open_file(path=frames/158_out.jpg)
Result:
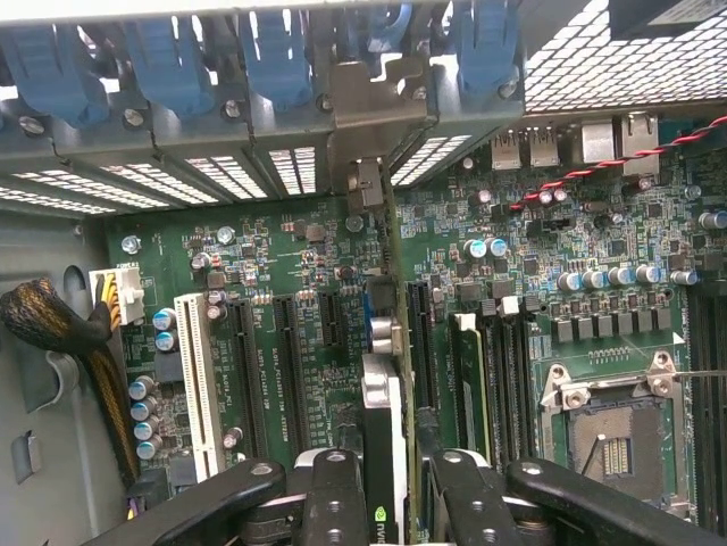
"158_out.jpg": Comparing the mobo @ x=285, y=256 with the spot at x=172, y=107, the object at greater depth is the mobo @ x=285, y=256.
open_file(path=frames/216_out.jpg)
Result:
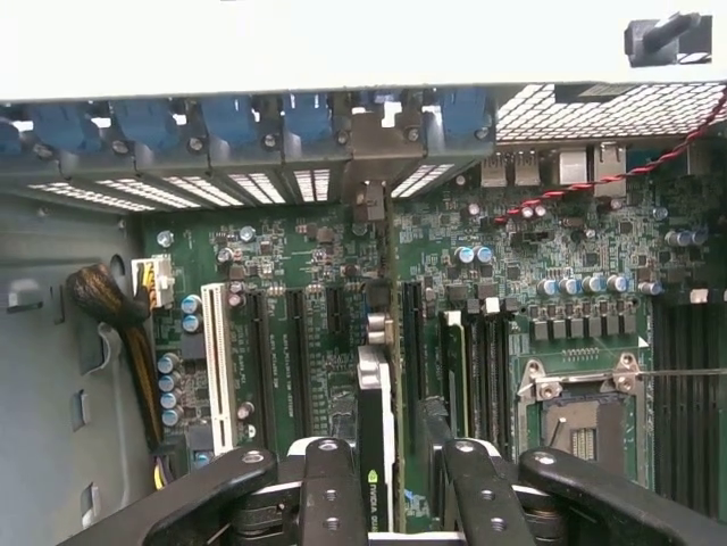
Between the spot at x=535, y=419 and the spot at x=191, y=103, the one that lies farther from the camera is the spot at x=535, y=419.
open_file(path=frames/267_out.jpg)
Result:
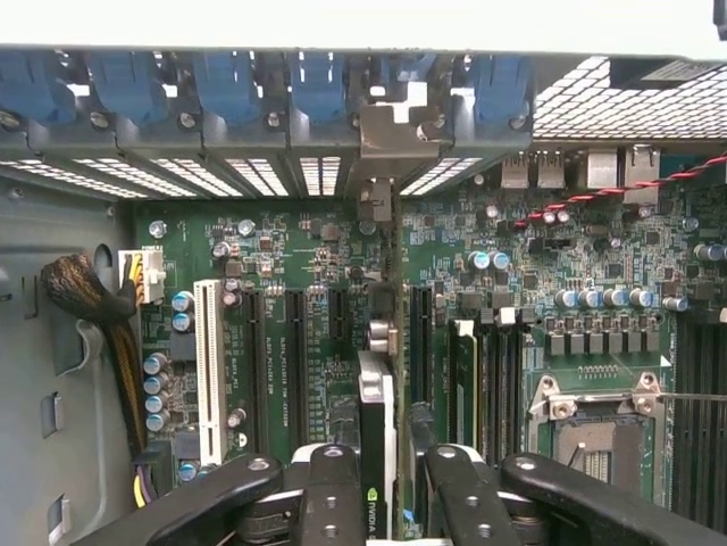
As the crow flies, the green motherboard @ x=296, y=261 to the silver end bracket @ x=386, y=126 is 11.9 centimetres.
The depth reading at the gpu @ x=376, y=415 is 15.0 centimetres.
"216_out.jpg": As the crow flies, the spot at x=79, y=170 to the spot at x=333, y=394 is 16.4 centimetres.
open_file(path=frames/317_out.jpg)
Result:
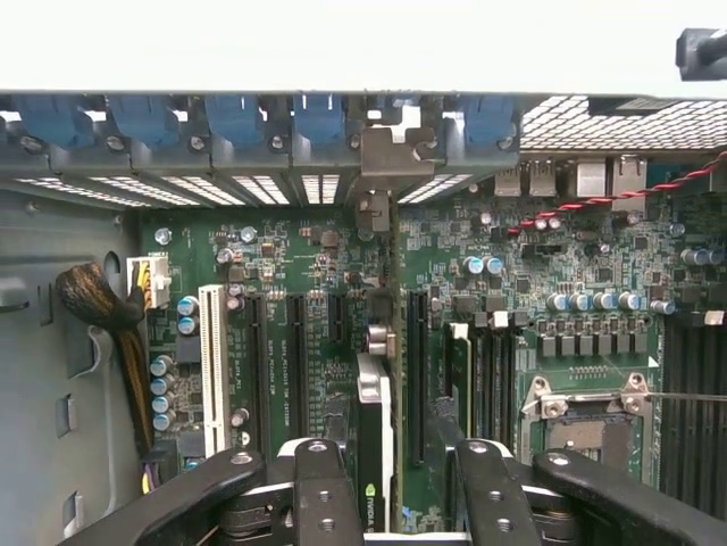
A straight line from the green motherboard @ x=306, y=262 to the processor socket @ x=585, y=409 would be 17.2 centimetres long.
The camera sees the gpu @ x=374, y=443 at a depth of 16.1 centimetres.
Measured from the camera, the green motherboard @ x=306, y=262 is 22.9 centimetres away.
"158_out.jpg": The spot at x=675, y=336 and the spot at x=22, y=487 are 28.6 centimetres apart.
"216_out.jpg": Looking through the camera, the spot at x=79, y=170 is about 12.3 centimetres away.
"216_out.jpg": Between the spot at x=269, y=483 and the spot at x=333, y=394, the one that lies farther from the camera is the spot at x=333, y=394.
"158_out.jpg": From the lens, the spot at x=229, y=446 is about 19.9 centimetres away.
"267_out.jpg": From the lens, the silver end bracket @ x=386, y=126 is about 11.2 centimetres away.
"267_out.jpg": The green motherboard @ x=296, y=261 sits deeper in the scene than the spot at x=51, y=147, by 11.3 centimetres.
